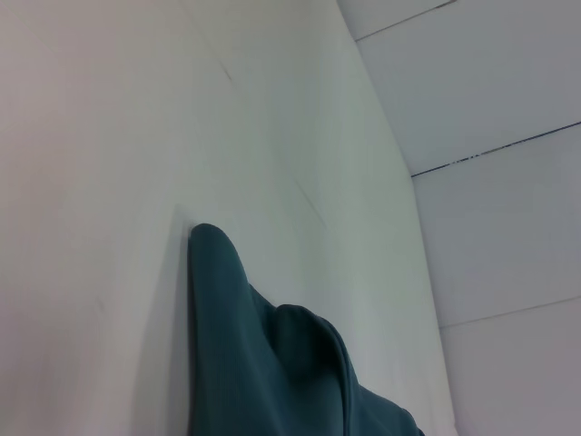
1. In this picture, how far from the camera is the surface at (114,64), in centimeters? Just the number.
26.9
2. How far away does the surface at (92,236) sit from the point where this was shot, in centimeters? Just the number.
22.0
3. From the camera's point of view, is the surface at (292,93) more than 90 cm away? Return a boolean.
False
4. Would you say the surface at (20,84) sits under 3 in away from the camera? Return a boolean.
False
